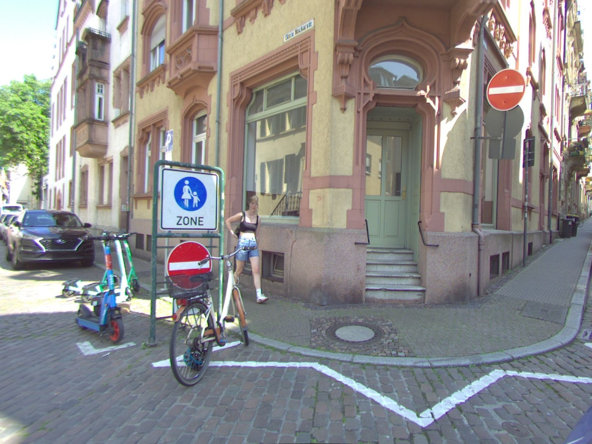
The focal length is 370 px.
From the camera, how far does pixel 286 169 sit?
9563 mm

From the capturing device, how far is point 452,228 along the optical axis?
589 cm

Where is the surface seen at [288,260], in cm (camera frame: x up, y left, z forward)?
(-66, 12, 652)

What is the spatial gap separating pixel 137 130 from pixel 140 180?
5.56 ft

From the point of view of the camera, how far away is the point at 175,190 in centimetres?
463

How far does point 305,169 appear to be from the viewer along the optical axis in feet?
20.9

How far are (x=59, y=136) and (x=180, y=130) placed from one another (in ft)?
74.4

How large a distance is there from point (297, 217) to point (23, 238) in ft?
26.6

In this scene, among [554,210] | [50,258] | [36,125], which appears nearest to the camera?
[50,258]

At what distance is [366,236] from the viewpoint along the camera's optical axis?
575 centimetres

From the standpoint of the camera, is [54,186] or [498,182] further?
[54,186]

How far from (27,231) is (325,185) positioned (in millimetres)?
8707

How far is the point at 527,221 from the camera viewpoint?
34.3 feet

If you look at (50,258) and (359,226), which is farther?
(50,258)

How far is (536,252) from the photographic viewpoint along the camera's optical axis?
11273 mm

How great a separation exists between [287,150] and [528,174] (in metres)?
7.81

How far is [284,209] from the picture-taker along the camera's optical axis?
9472 mm

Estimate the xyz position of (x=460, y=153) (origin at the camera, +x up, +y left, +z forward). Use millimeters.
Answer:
(1067, -2679, 5846)

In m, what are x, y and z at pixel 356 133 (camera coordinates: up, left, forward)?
(1.36, -0.97, 5.85)

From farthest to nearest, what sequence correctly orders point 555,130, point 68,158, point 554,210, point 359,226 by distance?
1. point 68,158
2. point 554,210
3. point 555,130
4. point 359,226

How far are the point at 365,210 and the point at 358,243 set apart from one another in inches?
21.9

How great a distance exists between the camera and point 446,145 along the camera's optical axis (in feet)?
19.2

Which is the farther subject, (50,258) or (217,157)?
(50,258)
